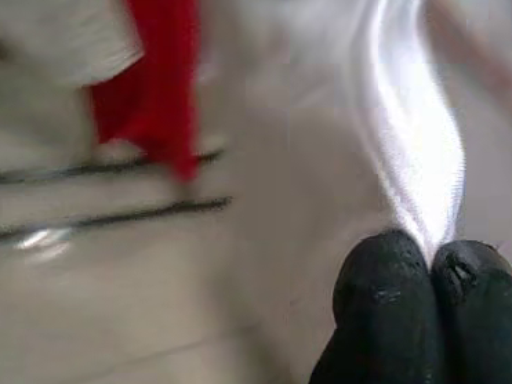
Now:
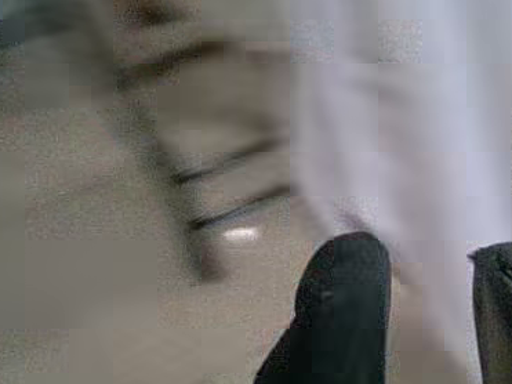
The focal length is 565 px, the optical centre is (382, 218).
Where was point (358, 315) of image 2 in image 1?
on the gripper
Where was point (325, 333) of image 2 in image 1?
on the gripper
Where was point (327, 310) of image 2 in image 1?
on the gripper
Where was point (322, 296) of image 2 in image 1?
on the gripper
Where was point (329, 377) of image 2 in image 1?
on the gripper
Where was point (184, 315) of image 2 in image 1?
out of view
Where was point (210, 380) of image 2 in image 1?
out of view
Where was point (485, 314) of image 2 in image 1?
on the gripper
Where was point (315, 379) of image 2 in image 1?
on the gripper
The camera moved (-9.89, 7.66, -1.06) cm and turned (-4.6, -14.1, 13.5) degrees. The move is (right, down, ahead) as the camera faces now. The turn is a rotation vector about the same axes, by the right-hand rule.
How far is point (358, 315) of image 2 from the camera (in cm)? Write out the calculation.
Match in image 1: it moves with the camera, so can't triangulate
Depth by eye ≈ 7.3 cm
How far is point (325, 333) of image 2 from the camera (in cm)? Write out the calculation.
Match in image 1: it moves with the camera, so can't triangulate
Depth by eye ≈ 7.1 cm
